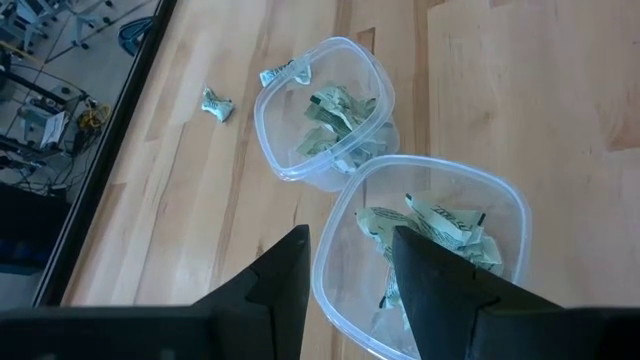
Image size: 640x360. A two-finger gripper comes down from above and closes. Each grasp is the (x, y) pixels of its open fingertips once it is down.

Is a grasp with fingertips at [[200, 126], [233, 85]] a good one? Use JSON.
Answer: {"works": true}

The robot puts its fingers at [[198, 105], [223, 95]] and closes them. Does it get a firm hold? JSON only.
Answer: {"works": false, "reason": "slips"}

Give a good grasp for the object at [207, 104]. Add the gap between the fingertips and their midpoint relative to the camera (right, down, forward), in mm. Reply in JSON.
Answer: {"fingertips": [[203, 126], [231, 86]], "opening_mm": 52, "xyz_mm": [-113, -82, 346]}

